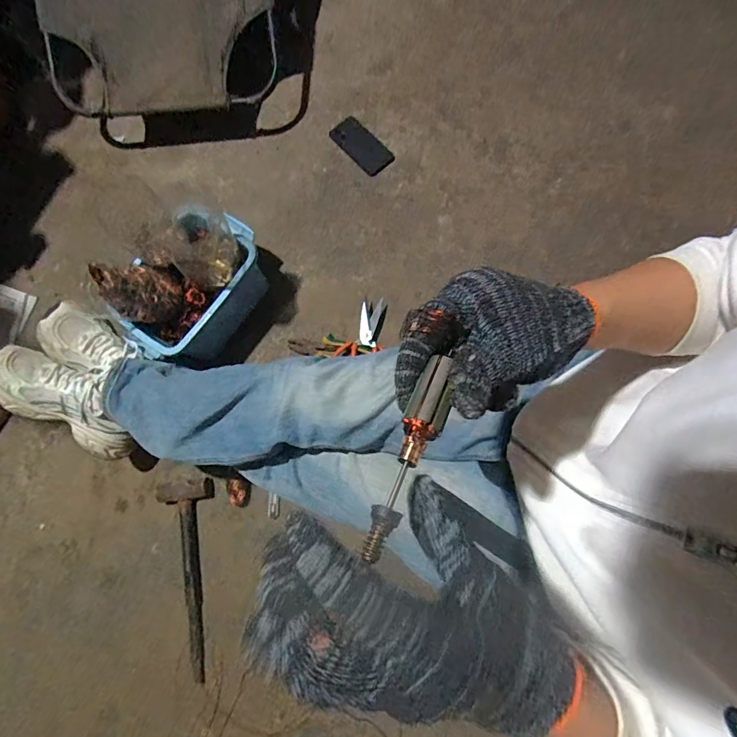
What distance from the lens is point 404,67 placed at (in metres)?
0.958

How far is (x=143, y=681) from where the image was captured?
0.784m

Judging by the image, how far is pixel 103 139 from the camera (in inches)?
37.93

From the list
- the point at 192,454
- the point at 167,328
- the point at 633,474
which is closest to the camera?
the point at 633,474

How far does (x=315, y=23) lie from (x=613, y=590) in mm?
1238

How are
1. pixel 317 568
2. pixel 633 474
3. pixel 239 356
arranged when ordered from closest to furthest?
pixel 317 568
pixel 633 474
pixel 239 356

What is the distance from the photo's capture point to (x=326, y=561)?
17.1 cm

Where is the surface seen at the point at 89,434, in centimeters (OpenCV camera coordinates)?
(-48.3, 11.4, 73.2)

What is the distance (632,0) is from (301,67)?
0.701m

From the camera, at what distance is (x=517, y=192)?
0.937 m

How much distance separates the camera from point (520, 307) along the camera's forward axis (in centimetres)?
23.5

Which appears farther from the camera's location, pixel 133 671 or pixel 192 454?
pixel 133 671

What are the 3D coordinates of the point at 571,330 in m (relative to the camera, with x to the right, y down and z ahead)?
(0.123, -0.023, 0.255)

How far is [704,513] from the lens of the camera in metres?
0.236

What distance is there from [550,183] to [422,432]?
0.921 m

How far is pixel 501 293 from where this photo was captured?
232mm

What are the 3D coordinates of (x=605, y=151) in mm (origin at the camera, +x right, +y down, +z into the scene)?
(515, -472, 920)

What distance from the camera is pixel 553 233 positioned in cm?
92.4

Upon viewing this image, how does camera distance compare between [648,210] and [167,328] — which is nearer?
[167,328]

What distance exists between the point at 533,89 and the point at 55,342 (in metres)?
1.080

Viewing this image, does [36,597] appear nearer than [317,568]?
No

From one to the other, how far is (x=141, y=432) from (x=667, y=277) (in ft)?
2.382

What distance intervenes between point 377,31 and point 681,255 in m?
0.941
